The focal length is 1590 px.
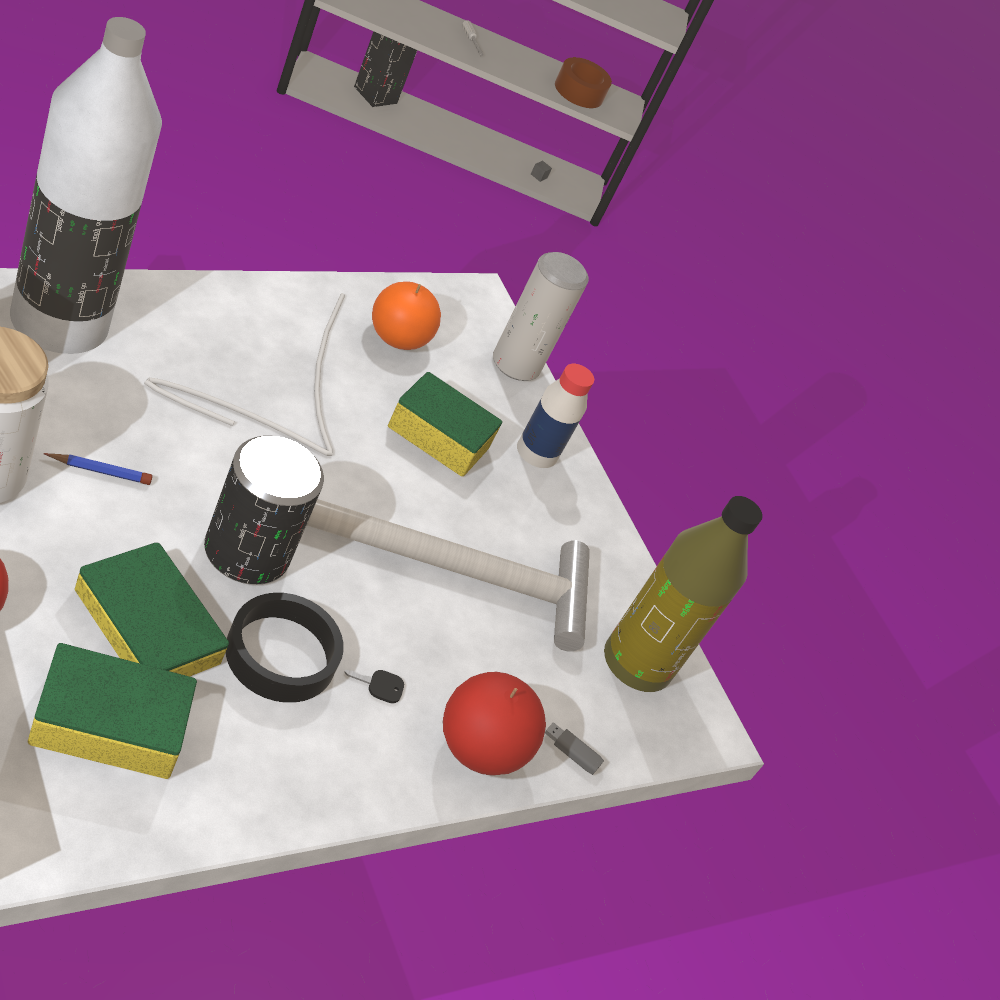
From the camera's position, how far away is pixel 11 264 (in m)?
2.780

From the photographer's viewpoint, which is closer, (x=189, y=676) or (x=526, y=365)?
(x=189, y=676)

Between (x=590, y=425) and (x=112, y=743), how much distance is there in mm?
1998

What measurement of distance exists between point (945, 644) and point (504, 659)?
1849mm

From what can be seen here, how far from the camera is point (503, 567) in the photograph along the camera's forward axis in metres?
1.401

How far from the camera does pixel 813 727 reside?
2735 mm

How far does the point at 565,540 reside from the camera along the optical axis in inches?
58.61

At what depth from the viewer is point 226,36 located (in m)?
3.494

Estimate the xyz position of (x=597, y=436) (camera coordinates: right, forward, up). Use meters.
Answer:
(0.187, 3.044, 0.122)

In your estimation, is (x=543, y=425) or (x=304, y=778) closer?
(x=304, y=778)

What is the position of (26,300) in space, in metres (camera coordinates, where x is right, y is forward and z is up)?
(-0.412, 1.385, 0.174)

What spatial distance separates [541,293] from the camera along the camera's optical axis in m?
1.540

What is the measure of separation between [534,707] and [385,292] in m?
0.498

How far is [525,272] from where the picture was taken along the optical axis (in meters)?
3.312

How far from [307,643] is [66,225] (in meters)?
0.399

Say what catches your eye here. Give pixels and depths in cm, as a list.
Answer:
- plug (574, 748): 131.3 cm
- bottle (682, 598): 131.3 cm

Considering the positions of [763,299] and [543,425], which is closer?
[543,425]

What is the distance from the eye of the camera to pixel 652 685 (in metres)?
1.392
